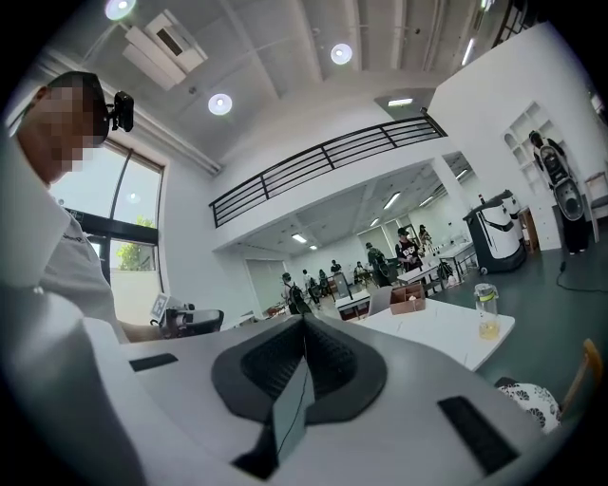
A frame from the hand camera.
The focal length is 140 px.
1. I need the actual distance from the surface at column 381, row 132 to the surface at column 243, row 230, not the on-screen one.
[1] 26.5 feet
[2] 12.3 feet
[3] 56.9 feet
2
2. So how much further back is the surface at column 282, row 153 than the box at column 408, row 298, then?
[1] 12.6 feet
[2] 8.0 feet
2
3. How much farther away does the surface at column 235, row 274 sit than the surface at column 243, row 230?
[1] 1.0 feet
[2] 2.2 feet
2
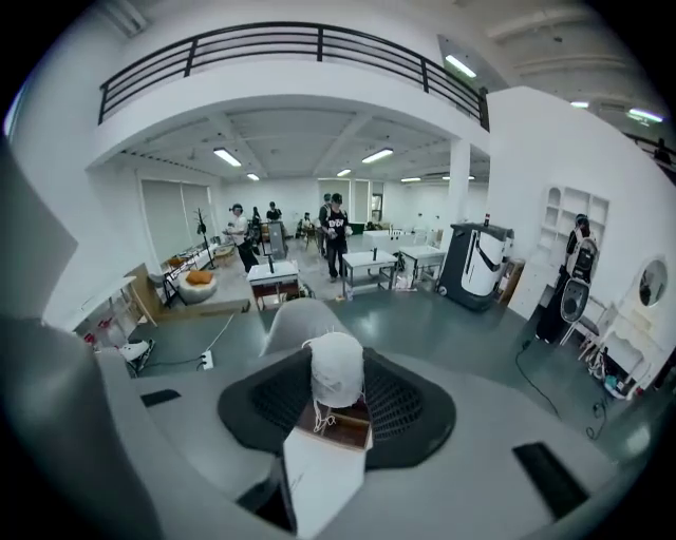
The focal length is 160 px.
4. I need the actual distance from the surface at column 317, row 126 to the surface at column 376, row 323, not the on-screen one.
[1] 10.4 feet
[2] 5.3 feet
1
